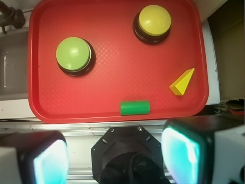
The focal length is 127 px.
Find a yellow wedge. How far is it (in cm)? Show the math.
Position in the image: (182, 82)
Endpoints: (173, 93), (192, 74)
Span in pixels = sqrt((192 - 173)^2 + (93 - 74)^2) = 27 px
Physical span: about 5.7 cm
Depth = focal length * physical span / span in pixels = 127 * 5.7 / 27 = 26.8 cm
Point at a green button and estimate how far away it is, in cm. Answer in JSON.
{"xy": [73, 54], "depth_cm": 25.6}
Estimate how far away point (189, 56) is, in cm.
29.6
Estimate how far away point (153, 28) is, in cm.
25.7
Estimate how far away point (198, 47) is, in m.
0.29
